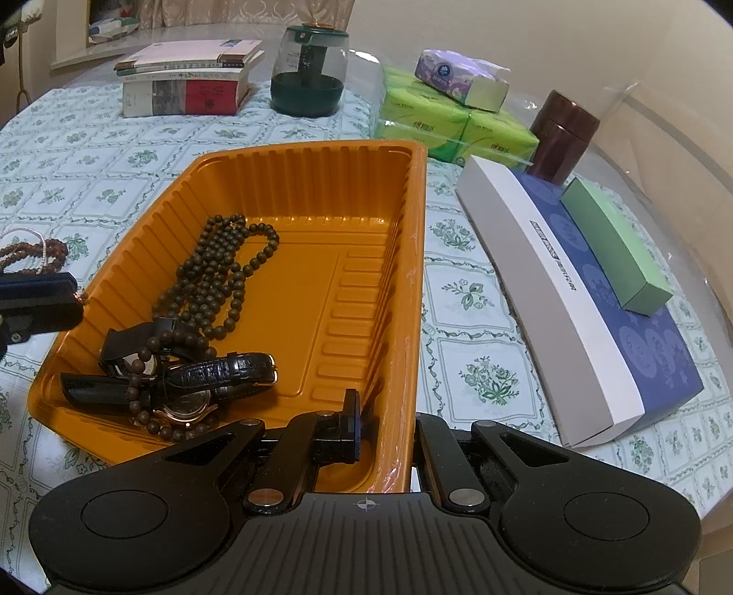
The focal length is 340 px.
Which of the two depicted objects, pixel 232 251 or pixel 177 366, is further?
pixel 232 251

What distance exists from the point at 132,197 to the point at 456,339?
0.358 metres

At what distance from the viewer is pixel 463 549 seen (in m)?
0.043

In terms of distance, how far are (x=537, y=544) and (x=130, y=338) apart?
0.672ft

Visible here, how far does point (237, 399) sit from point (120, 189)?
0.994 ft

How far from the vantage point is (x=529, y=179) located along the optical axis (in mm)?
400

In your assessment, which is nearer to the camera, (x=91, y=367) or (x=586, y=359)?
(x=91, y=367)

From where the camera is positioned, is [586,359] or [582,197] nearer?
[586,359]

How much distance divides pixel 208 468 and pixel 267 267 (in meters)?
0.205

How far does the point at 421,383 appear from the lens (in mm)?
242

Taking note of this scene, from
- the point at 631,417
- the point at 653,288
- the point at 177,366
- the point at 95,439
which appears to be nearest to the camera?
the point at 95,439

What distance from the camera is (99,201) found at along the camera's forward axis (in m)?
0.275

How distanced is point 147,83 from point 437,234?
0.519 meters

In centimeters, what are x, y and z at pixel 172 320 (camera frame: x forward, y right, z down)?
(16.6, -10.7, 0.2)

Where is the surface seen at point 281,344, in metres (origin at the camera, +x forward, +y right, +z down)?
(0.205, -0.052, 0.017)

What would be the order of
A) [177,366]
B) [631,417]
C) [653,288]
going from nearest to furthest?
[177,366]
[631,417]
[653,288]

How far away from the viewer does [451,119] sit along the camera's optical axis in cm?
42.7

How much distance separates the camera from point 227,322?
8.33 inches

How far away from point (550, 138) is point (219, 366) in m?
0.615

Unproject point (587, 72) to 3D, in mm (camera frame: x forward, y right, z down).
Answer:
(952, 951, -1059)

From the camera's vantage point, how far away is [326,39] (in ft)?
1.273

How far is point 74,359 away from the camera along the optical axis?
0.146 meters

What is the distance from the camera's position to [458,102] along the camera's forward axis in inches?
17.79
